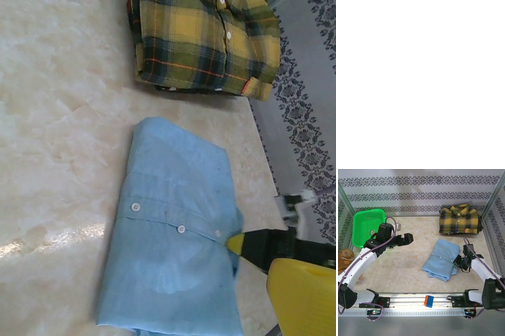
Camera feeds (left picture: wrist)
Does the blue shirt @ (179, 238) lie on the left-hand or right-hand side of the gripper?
right
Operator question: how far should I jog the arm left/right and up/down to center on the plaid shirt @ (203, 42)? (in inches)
right by 4.6 inches, up by 2.5 inches
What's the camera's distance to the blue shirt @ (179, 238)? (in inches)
approximately 15.0 inches
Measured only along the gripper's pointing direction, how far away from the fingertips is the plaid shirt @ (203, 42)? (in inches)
approximately 16.4 inches
